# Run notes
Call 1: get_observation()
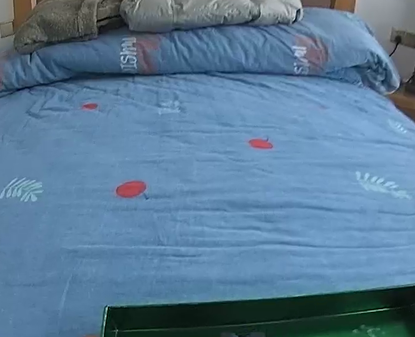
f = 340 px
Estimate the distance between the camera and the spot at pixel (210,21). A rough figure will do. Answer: 1.03 meters
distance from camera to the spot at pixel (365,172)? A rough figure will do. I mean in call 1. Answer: 0.54 meters
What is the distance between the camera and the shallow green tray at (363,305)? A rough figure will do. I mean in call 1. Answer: 0.27 meters
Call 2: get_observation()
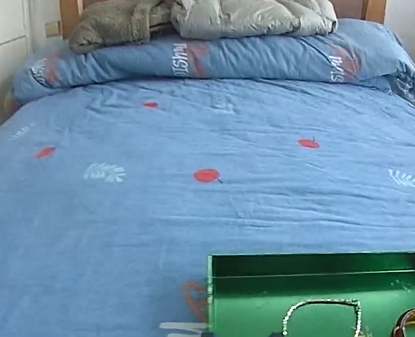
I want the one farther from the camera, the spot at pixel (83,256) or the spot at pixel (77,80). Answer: the spot at pixel (77,80)
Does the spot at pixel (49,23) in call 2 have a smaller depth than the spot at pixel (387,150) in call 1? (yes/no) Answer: no
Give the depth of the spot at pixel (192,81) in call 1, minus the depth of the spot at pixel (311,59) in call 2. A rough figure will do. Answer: -0.16 meters
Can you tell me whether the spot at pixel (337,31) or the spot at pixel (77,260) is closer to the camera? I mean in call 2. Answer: the spot at pixel (77,260)
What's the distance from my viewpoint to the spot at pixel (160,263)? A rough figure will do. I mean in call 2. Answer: 0.39 meters
